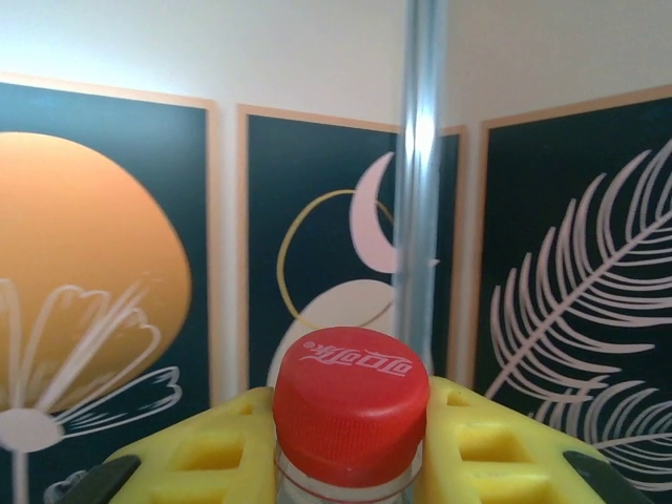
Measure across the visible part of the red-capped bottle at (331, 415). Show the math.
True size ≈ 2.9 cm
Opposite edges: (273, 415), (425, 415)
Size in pixels = 425 - 273 = 152 px
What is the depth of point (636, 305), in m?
0.354
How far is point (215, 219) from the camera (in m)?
0.450
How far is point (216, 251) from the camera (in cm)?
45.5
